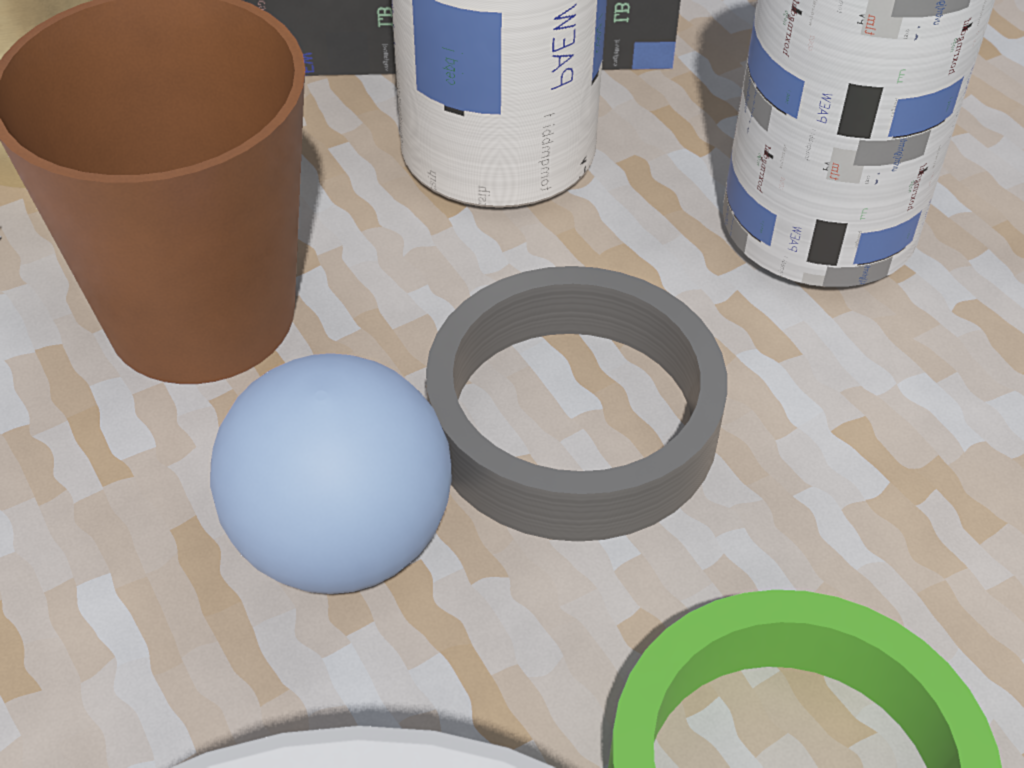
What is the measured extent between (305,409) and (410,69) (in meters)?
0.164

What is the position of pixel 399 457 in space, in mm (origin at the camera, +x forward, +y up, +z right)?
(364, -19, -29)

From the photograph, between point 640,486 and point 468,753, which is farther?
point 640,486

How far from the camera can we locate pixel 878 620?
37.2 centimetres

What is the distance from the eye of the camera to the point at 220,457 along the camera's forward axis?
14.63 inches

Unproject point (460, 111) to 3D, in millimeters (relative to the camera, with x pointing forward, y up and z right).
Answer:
(475, 93, -18)

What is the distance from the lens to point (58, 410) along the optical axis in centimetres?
44.6

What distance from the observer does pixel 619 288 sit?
451mm

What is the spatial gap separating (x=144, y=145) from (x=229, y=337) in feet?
0.243

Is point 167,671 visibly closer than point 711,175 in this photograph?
Yes

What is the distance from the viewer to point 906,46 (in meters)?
0.403

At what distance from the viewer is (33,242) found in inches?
19.55

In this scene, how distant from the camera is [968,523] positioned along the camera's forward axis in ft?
1.383

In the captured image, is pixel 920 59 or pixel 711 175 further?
pixel 711 175

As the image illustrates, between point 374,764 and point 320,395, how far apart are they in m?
0.115

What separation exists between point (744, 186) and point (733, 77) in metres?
0.108

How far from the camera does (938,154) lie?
1.470ft
